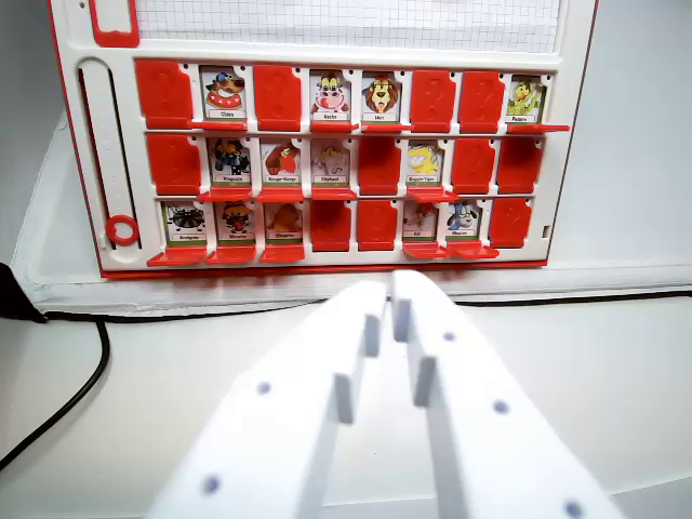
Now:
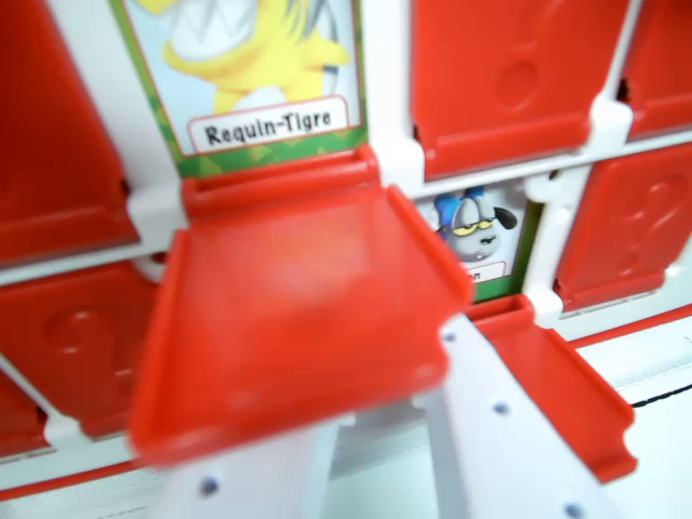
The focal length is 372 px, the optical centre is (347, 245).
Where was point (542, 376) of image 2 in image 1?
[473, 251]
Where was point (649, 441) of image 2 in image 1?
[529, 320]
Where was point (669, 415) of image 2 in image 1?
[539, 313]
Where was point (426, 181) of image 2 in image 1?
[445, 193]
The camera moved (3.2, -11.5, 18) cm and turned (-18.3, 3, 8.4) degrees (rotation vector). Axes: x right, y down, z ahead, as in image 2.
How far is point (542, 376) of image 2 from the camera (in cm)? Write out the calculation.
Match in image 1: (473, 251)
Lens distortion: small
Corrected for the turn = (473, 251) rotated by (18.3, -3, -8.4) degrees = (448, 112)
Parallax in y = 112 − 376 = -264 px
Pixels from centre = 112 − 245 = -133 px
Depth = (focal length × move down − pixels from centre × move ahead) / parallax = (372 × (-11.5) − (-133) × 18) / (-264) = (-4278 − (-2394)) / (-264) = -1884 / (-264) = 7.1 cm
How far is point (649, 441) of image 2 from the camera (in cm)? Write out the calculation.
Match in image 1: (529, 320)
Lens distortion: small
Corrected for the turn = (529, 320) rotated by (18.3, -3, -8.4) degrees = (505, 175)
Parallax in y = 175 − 441 = -266 px
Pixels from centre = 175 − 245 = -70 px
Depth = (focal length × move down − pixels from centre × move ahead) / parallax = (372 × (-11.5) − (-70) × 18) / (-266) = (-4278 − (-1260)) / (-266) = -3018 / (-266) = 11.3 cm
